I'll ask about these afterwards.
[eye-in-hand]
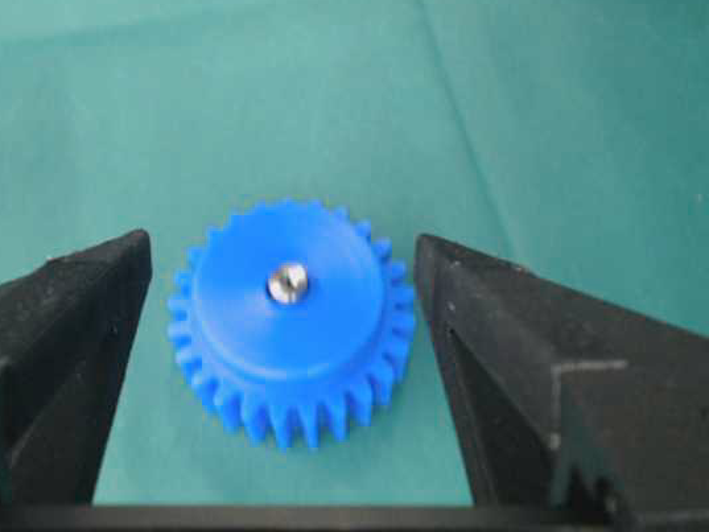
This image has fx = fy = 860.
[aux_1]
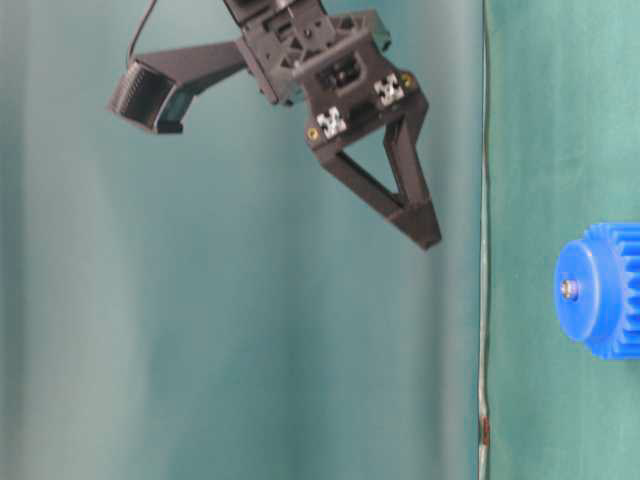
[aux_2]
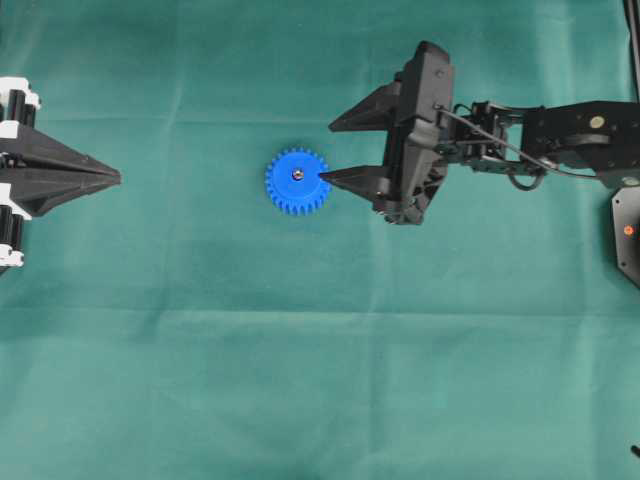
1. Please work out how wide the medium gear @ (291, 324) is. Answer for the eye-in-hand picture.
7.7 centimetres
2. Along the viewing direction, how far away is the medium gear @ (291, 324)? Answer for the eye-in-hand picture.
25.6 centimetres
